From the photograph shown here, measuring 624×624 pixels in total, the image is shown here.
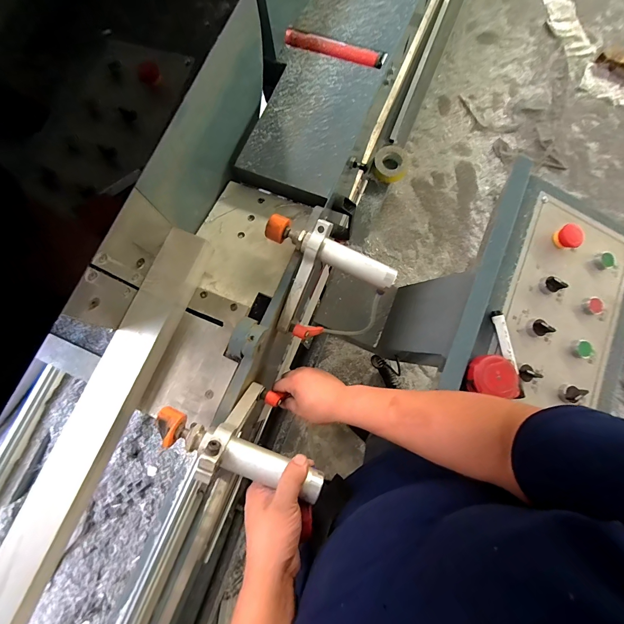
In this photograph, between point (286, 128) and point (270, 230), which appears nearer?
point (270, 230)

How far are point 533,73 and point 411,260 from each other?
1569mm

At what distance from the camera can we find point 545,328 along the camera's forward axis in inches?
18.58

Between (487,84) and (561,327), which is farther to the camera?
(487,84)

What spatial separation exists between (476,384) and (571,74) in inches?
102.46

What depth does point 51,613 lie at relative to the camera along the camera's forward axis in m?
0.771

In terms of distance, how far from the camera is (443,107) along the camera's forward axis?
1.806 meters

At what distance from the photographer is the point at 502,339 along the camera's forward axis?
0.471m

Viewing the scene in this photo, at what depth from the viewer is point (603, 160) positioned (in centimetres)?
166.6

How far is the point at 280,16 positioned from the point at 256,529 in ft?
2.725

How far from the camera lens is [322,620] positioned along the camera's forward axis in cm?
28.8

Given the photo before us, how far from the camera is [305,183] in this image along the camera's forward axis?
1.842 ft

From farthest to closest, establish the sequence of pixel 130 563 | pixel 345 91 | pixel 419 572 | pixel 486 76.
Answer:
pixel 486 76 > pixel 130 563 > pixel 345 91 > pixel 419 572

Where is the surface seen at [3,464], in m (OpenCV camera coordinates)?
(-0.776, 0.384, 0.810)

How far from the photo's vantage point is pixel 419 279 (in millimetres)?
1421

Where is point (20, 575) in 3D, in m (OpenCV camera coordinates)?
(-0.369, 0.333, 0.407)

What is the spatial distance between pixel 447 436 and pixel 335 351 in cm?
103.3

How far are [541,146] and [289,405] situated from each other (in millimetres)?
2038

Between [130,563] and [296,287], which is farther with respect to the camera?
[130,563]

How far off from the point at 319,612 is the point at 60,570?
0.889 meters

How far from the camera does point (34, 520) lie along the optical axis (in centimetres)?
41.8

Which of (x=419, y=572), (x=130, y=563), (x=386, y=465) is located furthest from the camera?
(x=130, y=563)

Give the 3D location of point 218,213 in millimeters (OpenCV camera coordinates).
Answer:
(-169, -179, 582)
